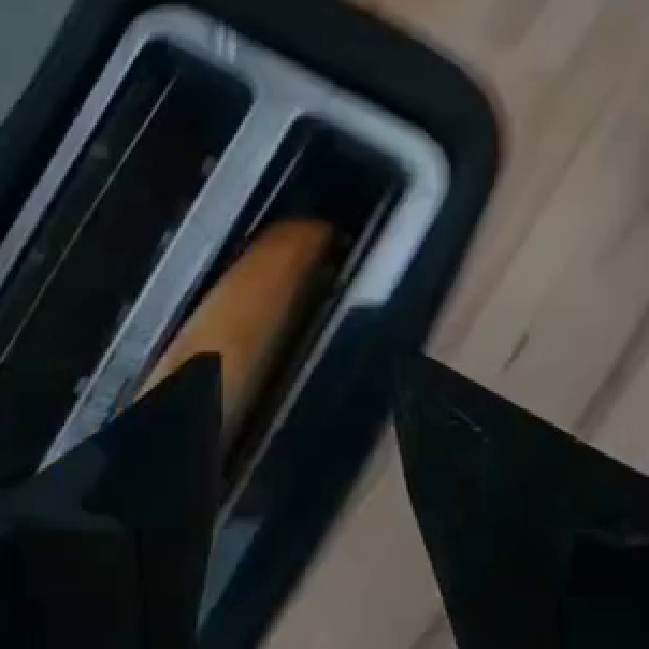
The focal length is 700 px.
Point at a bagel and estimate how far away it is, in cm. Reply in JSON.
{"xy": [254, 306], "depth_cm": 16.3}
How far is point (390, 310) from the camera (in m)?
0.158
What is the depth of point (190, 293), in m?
0.166
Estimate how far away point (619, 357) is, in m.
0.299
